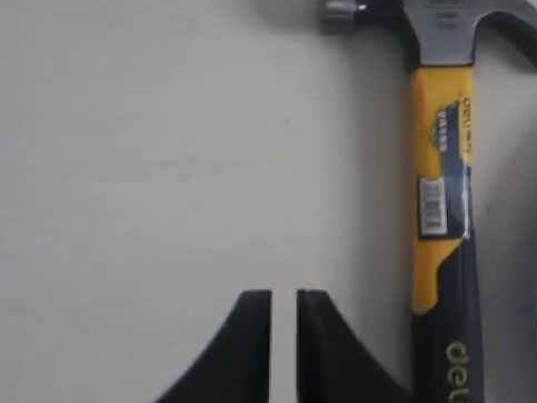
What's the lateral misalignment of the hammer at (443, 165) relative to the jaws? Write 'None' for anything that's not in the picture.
6.5cm to the right
